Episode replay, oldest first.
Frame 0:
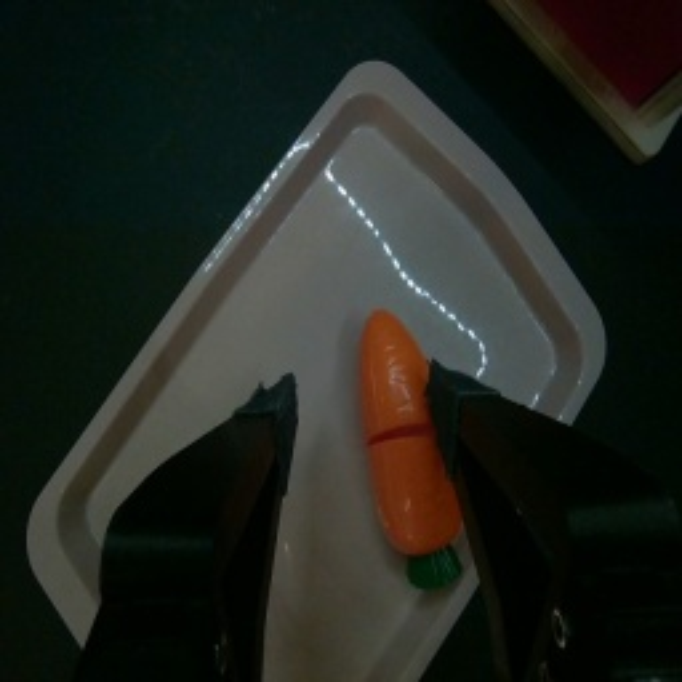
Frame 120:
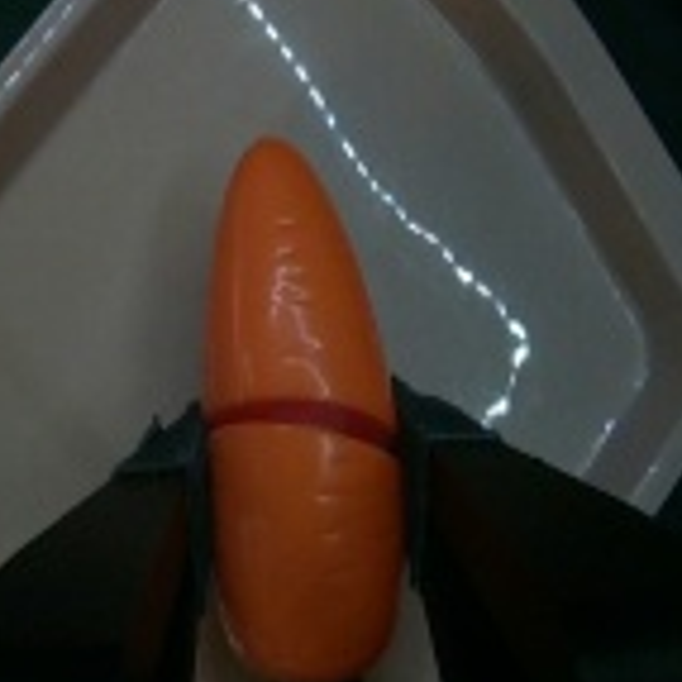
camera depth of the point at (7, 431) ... 15 centimeters
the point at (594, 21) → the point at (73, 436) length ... 13 centimeters
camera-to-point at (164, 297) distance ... 16 centimeters
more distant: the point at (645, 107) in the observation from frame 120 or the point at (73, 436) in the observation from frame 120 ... The point at (645, 107) in the observation from frame 120
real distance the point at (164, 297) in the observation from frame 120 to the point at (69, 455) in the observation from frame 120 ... 3 centimeters
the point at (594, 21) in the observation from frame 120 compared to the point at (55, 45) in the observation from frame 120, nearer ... The point at (55, 45) in the observation from frame 120
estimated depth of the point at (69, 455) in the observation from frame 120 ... 15 centimeters
